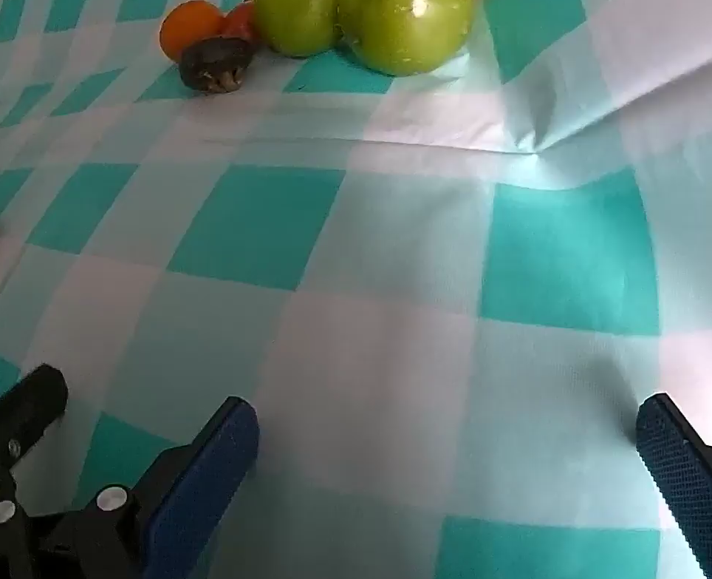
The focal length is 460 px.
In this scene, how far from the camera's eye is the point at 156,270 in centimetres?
16.6

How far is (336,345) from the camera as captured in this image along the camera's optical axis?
13.2cm

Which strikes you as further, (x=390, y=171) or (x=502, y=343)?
(x=390, y=171)

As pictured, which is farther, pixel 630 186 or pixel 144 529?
pixel 630 186

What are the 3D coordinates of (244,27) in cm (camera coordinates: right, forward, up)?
(-6.8, 21.8, 14.1)

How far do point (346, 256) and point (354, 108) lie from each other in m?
0.09

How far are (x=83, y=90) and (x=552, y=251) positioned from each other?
1.179ft

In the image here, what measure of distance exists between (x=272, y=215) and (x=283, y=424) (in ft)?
0.26

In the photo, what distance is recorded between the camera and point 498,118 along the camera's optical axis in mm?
169

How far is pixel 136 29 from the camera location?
0.958 feet

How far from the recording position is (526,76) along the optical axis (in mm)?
165

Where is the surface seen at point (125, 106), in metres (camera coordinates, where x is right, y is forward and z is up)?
(-0.158, 0.257, 0.115)

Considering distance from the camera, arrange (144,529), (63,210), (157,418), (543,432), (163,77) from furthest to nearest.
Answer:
(163,77) → (63,210) → (157,418) → (543,432) → (144,529)

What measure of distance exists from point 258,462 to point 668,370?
0.382ft

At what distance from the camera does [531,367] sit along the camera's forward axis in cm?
11.6

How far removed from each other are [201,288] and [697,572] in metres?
0.17

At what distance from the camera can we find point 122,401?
13.5 centimetres

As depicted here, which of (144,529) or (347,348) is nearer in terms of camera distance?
(144,529)

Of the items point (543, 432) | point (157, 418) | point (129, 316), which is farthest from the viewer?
point (129, 316)

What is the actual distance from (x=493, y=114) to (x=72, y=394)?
0.644 ft

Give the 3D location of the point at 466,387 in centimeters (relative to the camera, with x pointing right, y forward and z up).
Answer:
(2.9, 11.7, -2.6)

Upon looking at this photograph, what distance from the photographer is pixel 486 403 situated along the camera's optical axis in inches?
4.46

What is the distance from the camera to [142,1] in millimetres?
286
